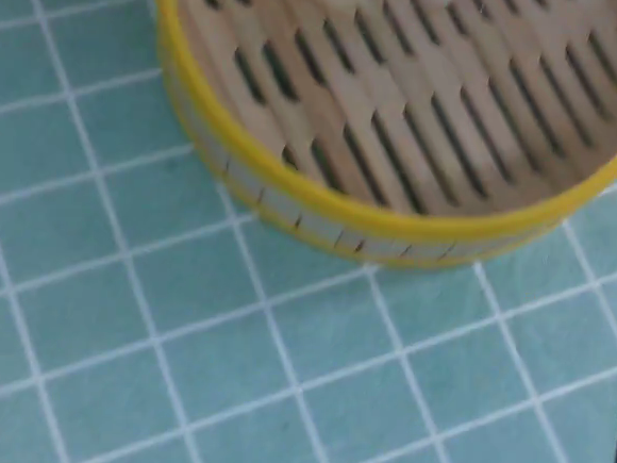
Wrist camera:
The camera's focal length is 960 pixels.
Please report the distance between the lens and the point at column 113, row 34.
43.8 cm
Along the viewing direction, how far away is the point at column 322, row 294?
41.7 cm
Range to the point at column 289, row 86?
41.3 cm
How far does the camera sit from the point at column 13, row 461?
38.7 cm
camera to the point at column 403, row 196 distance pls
40.1 cm
